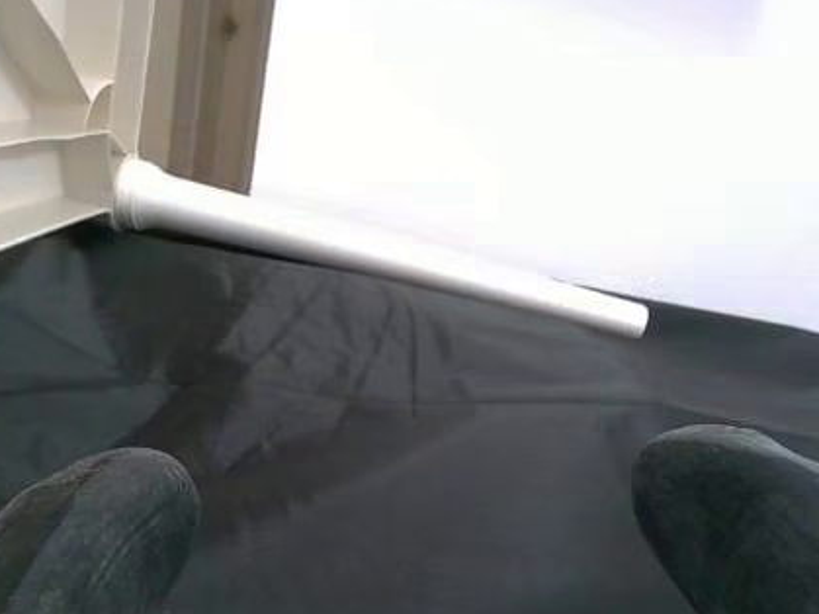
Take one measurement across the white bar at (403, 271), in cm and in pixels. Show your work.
True size ≈ 34.8 cm
Opposite edges: (116, 189), (633, 337)
Apparent size = √((633 − 116)² + (337 − 189)²) = 538 px
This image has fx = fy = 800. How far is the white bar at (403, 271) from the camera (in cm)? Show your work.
Distance = focal length × true size / apparent size = 800 × 34.8 / 538 = 51.7 cm
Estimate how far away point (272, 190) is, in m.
0.613
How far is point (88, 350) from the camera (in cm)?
32.9
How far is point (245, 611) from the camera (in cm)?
18.9
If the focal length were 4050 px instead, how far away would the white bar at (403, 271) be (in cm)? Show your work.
Distance = focal length × true size / apparent size = 4050 × 34.8 / 538 = 262.0 cm
